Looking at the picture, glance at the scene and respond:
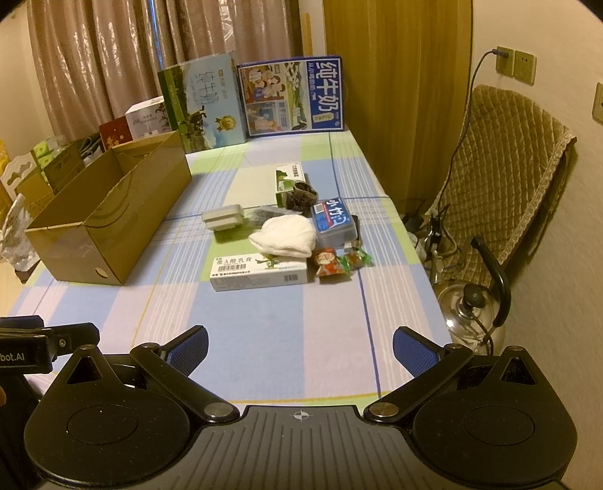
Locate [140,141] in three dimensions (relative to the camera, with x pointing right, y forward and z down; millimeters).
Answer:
(-379, 543, -281)

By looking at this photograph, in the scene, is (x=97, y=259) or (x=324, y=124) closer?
(x=97, y=259)

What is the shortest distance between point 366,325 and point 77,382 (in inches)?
11.59

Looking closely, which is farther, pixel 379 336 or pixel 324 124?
pixel 324 124

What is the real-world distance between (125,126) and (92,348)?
863mm

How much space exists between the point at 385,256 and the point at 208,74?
2.065ft

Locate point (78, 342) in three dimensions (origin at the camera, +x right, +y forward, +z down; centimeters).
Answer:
(-15.1, 14.1, 5.5)

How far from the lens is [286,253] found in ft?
1.164

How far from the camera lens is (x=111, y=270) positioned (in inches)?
14.33

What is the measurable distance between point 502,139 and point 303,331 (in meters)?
0.741

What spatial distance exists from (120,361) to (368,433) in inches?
2.96

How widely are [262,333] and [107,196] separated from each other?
0.306m

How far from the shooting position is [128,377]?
0.071 meters

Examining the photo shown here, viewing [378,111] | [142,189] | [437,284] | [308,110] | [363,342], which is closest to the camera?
[363,342]

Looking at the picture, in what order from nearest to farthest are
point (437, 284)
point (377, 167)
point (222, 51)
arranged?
point (437, 284) → point (377, 167) → point (222, 51)

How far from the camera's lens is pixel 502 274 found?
36.6cm

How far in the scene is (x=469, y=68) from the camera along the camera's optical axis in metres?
0.668

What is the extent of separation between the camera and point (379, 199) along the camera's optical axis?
0.498 meters

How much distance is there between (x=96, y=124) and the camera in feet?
4.397

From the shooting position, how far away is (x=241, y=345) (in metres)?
0.309

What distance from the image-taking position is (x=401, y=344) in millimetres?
114

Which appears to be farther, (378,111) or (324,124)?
(378,111)

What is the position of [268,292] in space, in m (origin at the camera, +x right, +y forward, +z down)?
(-0.043, 0.363, 0.041)
